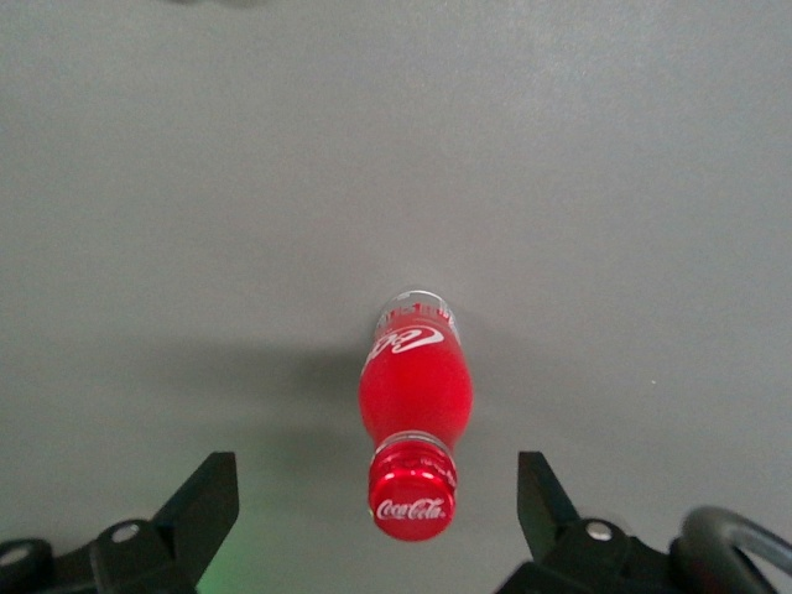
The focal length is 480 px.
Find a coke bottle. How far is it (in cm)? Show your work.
Position in the image: (416, 386)
Edges: (361, 415), (469, 415)
Apparent size = 469 - 361 = 108 px
Actual size: about 4.0 cm
Distance from the camera = focal length * actual size / apparent size = 480 * 4.0 / 108 = 17.8 cm
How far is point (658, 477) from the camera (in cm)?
34.4
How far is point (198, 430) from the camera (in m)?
0.337
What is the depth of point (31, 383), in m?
0.329
